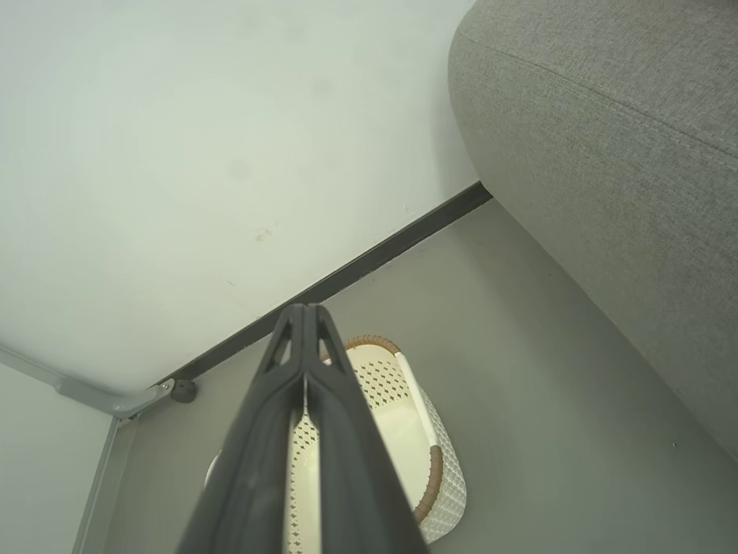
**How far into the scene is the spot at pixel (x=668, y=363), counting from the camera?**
0.309 m

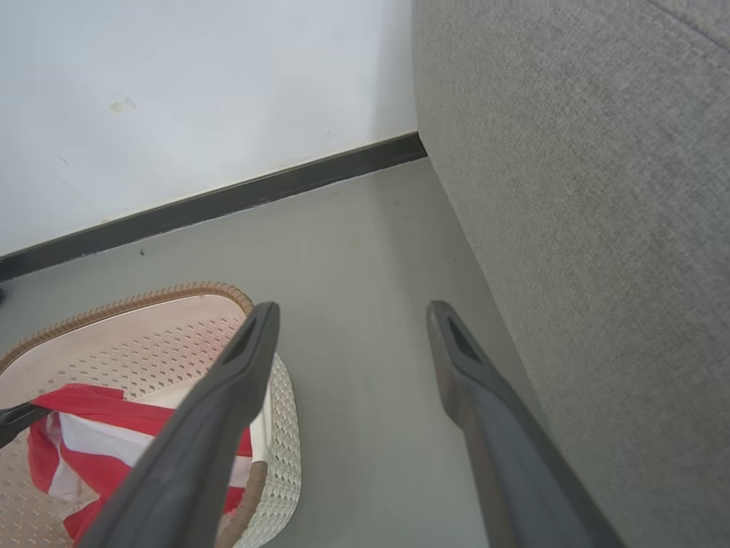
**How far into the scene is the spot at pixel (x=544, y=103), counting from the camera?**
0.185 m

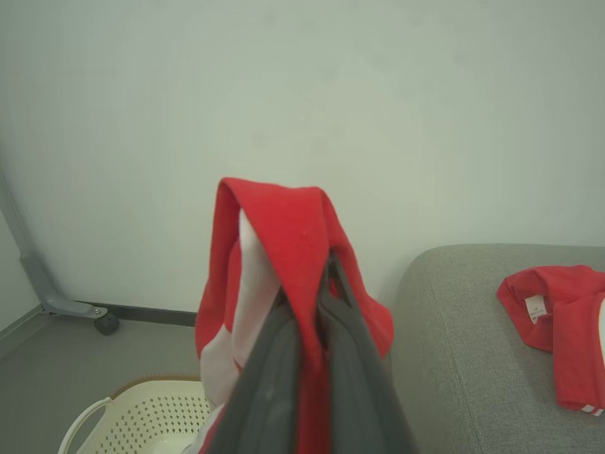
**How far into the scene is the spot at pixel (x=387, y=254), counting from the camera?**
0.675 m

